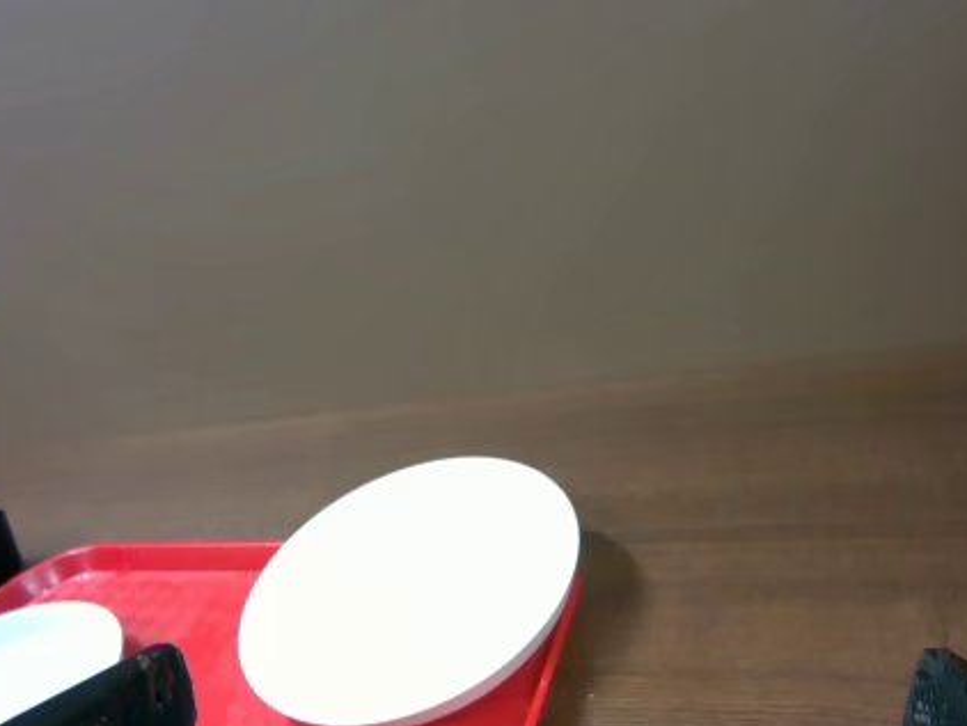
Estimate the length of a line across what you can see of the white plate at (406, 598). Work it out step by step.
Physical size ≈ 17.5 cm
Opposite edges: (247, 679), (573, 516)
Size in pixels = √((573 - 247)² + (679 - 516)²) = 364 px
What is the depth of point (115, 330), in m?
0.706
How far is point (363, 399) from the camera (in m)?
0.687
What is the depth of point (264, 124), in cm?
58.6
